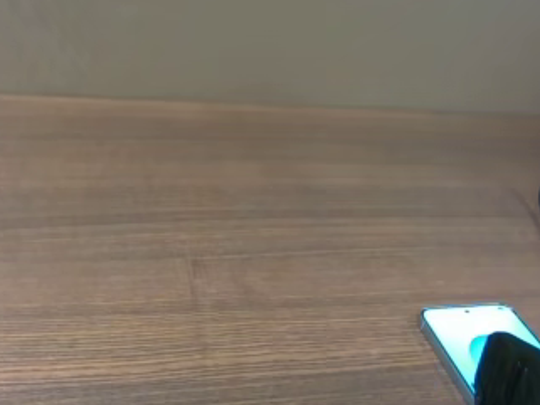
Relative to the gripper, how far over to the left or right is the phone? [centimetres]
15.3 to the right
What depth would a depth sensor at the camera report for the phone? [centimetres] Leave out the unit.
34.5
